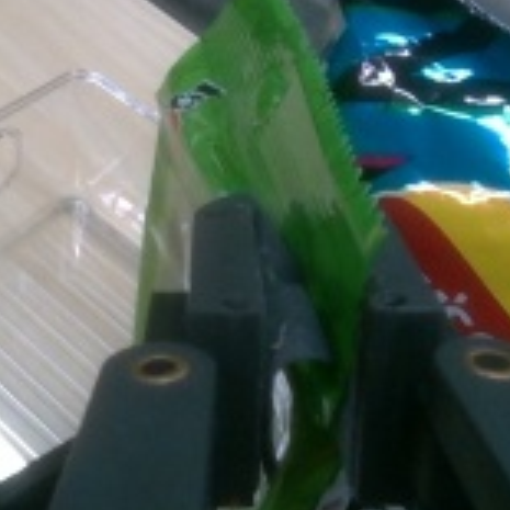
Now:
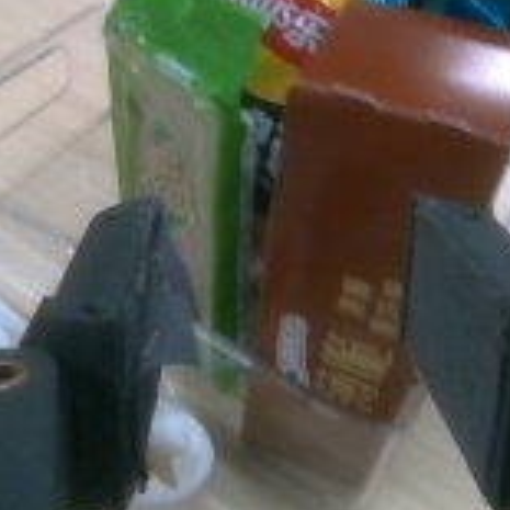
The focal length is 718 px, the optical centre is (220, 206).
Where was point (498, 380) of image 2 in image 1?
on the gripper
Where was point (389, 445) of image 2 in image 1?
out of view
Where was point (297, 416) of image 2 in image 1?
out of view
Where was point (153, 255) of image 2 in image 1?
on the gripper
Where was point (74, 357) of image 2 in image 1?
on the gripper
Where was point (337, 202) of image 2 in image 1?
out of view
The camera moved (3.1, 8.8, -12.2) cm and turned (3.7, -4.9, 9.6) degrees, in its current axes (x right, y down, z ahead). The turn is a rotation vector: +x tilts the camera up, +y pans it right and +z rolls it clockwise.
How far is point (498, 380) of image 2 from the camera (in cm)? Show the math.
In image 1: it moves with the camera, so can't triangulate
Estimated depth ≈ 7.4 cm
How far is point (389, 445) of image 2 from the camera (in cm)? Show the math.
In image 1: out of view, so can't triangulate
Estimated depth ≈ 24.8 cm
